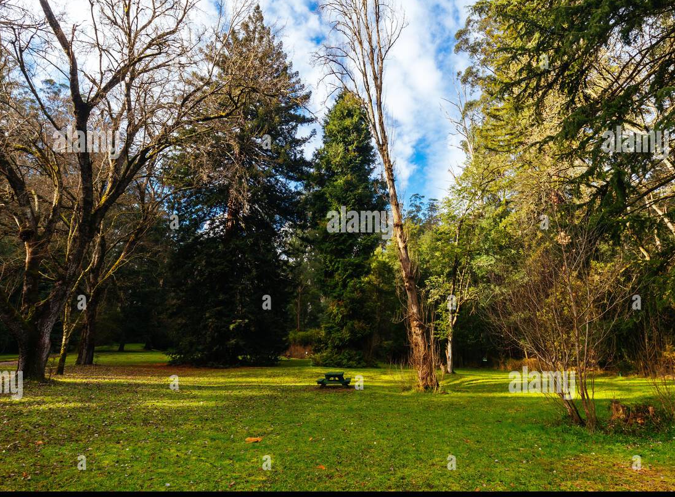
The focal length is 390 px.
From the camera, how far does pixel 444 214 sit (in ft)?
63.9

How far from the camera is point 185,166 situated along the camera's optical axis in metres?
16.7

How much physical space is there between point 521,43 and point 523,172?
7.96 metres

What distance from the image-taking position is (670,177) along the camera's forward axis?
6.16 m

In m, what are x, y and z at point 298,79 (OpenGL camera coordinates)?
(-2.47, 11.05, -25.71)

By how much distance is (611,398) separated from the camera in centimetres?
993

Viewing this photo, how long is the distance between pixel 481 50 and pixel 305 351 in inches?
881

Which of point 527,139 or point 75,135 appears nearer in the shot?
point 75,135

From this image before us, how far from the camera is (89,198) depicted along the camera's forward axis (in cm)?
1143

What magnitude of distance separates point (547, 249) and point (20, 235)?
13.9m

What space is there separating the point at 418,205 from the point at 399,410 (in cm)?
4740

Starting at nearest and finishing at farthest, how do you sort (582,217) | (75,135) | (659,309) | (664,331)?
(659,309) → (582,217) → (75,135) → (664,331)

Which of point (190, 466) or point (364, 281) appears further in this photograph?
point (364, 281)

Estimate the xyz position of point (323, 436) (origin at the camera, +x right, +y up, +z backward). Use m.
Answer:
(-0.21, -3.05, -6.29)

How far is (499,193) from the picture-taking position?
1956cm

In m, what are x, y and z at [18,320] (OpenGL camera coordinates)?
(-8.26, -1.89, -10.61)

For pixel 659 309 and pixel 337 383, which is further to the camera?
pixel 337 383

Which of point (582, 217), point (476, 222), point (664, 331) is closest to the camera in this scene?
point (582, 217)

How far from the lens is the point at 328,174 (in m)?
25.5

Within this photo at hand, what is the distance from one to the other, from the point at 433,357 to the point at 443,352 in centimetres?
1227

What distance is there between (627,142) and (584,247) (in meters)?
2.62

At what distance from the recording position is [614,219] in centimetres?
644

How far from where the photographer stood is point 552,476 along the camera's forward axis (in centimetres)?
443
